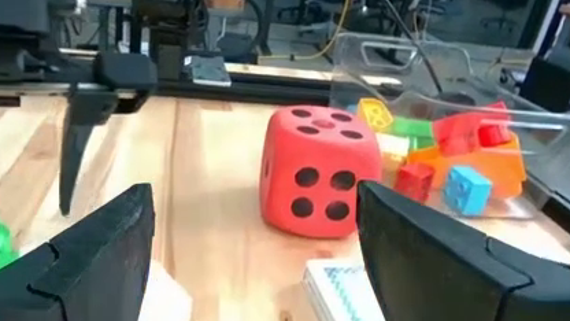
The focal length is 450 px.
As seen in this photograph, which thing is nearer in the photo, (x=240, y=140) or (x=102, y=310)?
(x=102, y=310)

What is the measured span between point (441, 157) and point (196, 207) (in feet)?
0.709

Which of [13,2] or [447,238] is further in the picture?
[13,2]

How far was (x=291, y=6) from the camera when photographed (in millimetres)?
3924

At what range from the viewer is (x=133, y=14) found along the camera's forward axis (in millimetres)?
518

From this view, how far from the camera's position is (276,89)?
60.6 cm

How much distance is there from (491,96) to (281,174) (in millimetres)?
329

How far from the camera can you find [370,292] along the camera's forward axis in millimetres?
290

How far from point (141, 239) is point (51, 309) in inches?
1.44

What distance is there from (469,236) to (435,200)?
13.74 inches

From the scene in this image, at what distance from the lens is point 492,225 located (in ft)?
1.381

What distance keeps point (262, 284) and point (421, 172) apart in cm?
18.6

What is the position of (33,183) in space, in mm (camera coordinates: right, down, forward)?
(-208, 20, 345)

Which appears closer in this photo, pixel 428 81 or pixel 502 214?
pixel 502 214

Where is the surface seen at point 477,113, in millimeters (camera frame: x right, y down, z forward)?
(152, -39, 377)

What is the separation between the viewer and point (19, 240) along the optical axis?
28.7cm

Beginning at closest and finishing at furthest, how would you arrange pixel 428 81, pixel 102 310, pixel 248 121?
pixel 102 310
pixel 248 121
pixel 428 81

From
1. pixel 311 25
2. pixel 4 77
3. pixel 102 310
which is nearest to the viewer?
pixel 102 310

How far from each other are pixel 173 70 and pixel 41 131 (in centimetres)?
19.1

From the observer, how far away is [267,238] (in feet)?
1.131

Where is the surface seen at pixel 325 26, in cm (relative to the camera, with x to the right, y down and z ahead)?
(35.6, -121.0, 403.8)

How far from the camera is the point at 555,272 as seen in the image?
0.245 ft

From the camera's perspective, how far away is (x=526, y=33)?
4.971m
